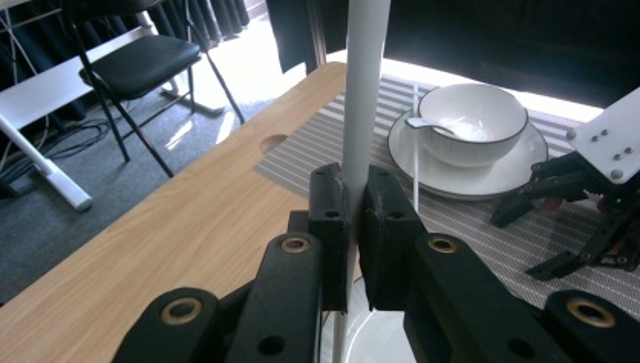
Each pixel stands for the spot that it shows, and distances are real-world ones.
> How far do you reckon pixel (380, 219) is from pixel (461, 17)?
1.393 m
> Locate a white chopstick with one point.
(362, 91)
